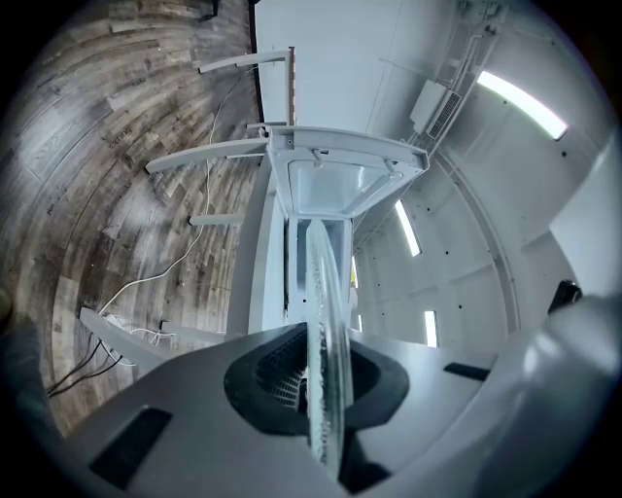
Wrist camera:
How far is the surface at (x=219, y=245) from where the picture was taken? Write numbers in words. one hundred twenty-six centimetres
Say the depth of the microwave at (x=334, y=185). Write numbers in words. twenty-eight centimetres
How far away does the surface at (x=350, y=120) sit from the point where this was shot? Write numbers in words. two hundred twenty-four centimetres
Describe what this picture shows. A gripper holds a clear glass plate edge-on in front of an open white appliance, in a room with a wood-look floor and bright strip lights.
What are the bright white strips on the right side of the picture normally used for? They are lights used to brighten the room.
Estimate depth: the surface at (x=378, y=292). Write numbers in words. four hundred forty-six centimetres
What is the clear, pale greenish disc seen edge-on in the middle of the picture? A glass plate
